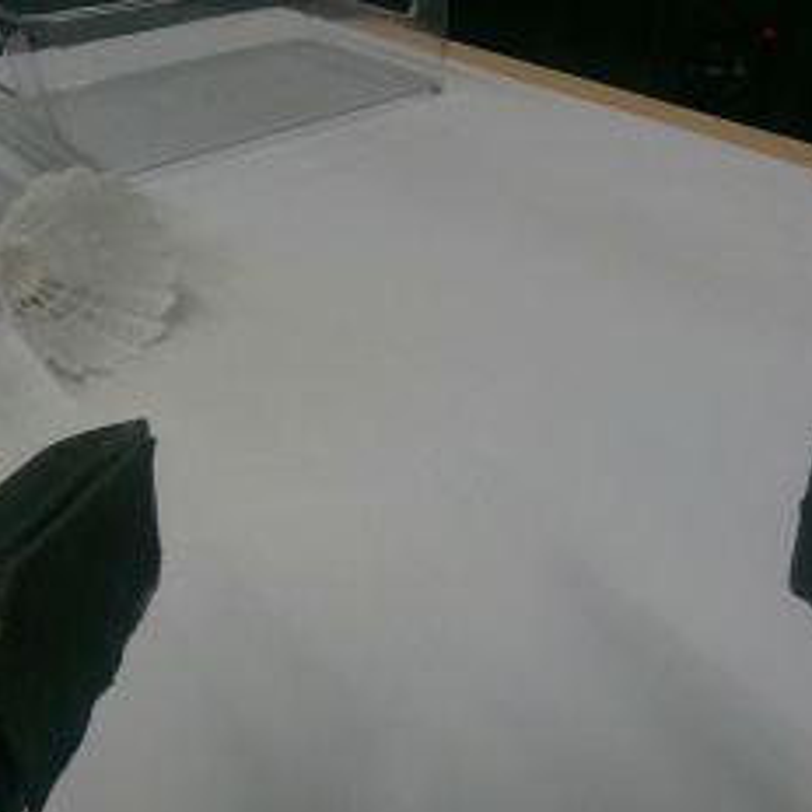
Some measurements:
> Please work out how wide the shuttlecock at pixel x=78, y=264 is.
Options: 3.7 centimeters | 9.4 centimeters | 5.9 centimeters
5.9 centimeters
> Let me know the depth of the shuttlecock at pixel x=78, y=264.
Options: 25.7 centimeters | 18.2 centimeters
25.7 centimeters
